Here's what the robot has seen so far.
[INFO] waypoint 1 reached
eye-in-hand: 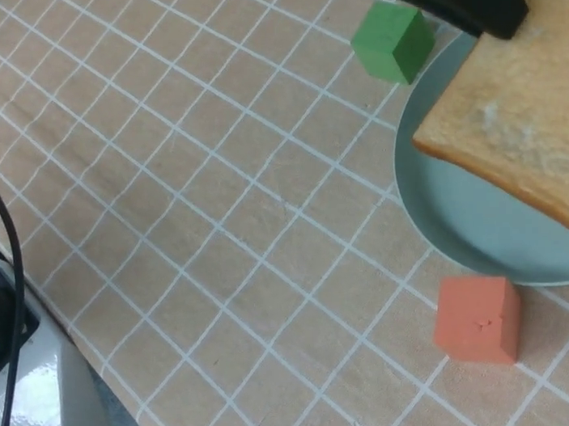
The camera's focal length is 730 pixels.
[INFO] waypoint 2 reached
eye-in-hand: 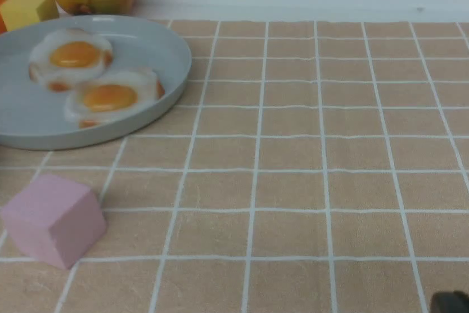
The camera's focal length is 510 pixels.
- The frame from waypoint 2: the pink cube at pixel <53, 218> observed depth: 266 mm.
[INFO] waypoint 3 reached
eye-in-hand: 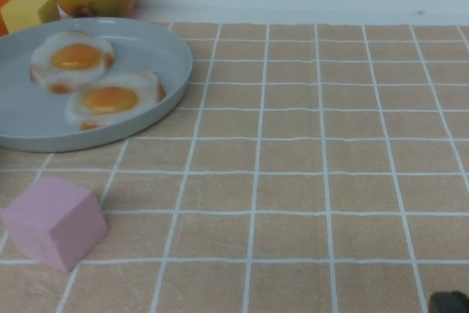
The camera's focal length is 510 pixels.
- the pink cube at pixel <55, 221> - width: 54 mm.
